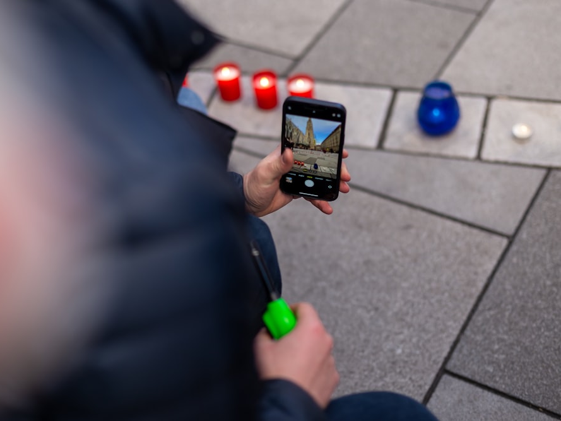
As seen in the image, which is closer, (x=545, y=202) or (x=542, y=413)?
(x=542, y=413)

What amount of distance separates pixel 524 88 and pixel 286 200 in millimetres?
1640

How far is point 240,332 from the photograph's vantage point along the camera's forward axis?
729 mm

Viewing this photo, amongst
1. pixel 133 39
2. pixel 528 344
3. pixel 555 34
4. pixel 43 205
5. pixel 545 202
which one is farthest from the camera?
pixel 555 34

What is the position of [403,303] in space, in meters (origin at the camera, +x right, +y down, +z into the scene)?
(0.42, 0.32, 2.19)

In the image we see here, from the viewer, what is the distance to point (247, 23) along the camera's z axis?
11.3 feet

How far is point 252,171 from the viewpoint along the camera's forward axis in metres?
1.57

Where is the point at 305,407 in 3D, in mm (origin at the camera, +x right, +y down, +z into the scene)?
(36, 289, 940)

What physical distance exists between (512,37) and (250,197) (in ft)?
6.77

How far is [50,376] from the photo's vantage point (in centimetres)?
67

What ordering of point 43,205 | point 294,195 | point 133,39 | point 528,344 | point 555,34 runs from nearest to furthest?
point 43,205 < point 133,39 < point 294,195 < point 528,344 < point 555,34

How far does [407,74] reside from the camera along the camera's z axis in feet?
9.81

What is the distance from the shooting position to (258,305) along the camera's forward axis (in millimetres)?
1309

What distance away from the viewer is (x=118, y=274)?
650 mm

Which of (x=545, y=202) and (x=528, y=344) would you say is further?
(x=545, y=202)

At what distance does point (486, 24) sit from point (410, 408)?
2465 mm

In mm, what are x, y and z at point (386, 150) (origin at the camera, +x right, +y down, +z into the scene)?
(447, -253, 2703)

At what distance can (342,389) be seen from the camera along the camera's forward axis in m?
2.01

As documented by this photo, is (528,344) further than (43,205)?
Yes

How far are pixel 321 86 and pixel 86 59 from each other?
2.39 meters

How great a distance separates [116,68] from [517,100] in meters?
2.43

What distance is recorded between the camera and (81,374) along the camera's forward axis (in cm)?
66

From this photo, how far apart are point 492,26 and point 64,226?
2.98 metres
